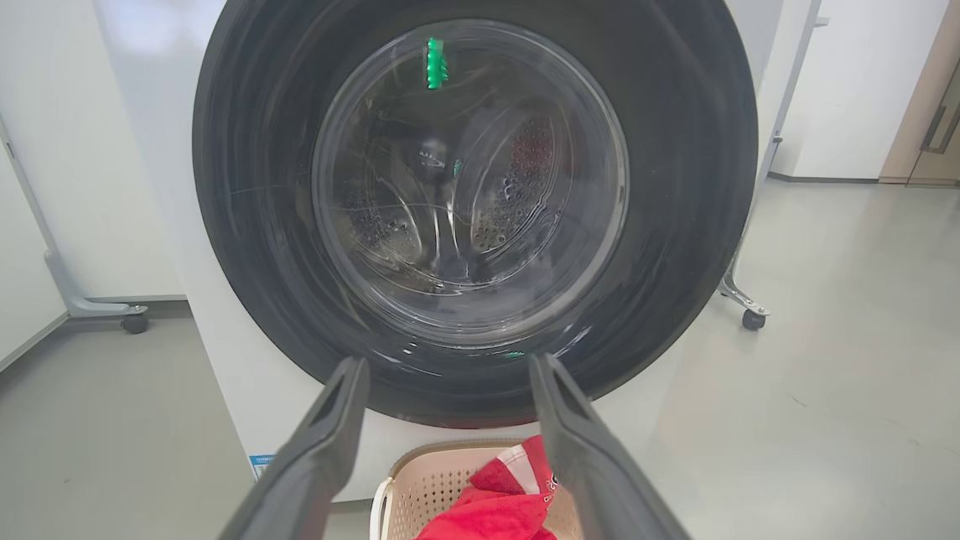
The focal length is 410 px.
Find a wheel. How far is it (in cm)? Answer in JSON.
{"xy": [750, 319], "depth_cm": 107.2}
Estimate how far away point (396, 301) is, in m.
0.470
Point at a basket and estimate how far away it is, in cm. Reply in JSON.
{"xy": [419, 491], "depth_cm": 52.8}
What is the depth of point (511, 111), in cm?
38.8
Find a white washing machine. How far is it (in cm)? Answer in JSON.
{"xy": [453, 170], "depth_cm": 42.9}
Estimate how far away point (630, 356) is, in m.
0.409
